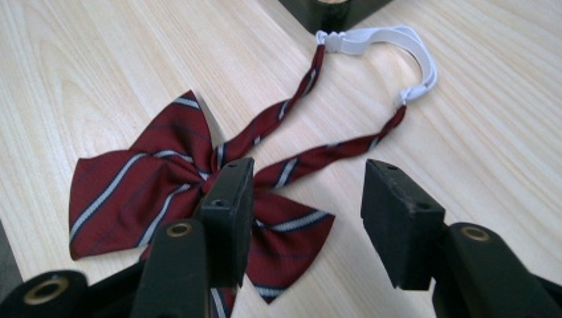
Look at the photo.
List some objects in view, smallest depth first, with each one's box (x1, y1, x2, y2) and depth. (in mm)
black object: [0, 158, 253, 318], 75 mm
red striped bow tie: [69, 34, 410, 317], 161 mm

